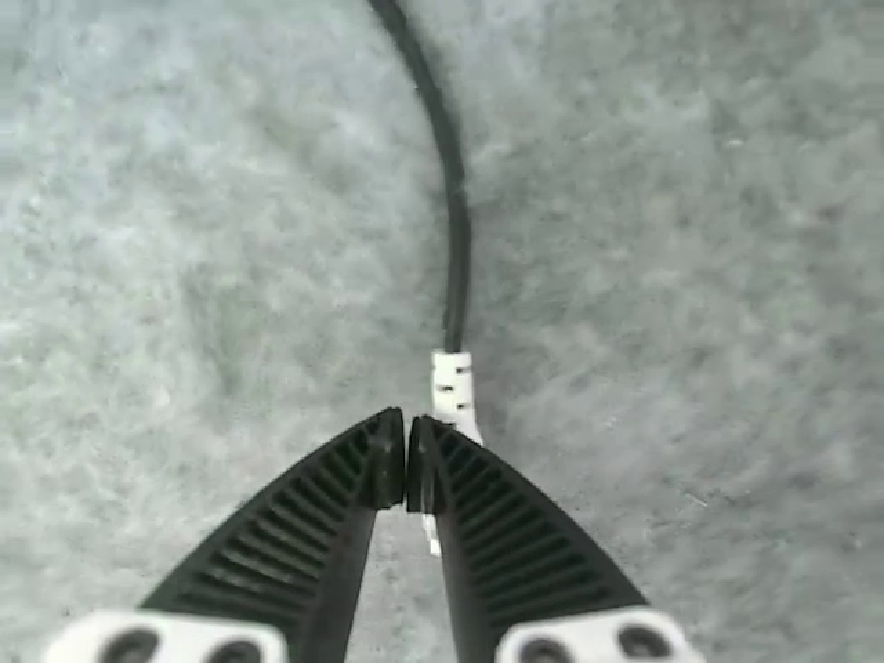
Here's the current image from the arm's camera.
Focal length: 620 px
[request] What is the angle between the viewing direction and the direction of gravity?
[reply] 18 deg
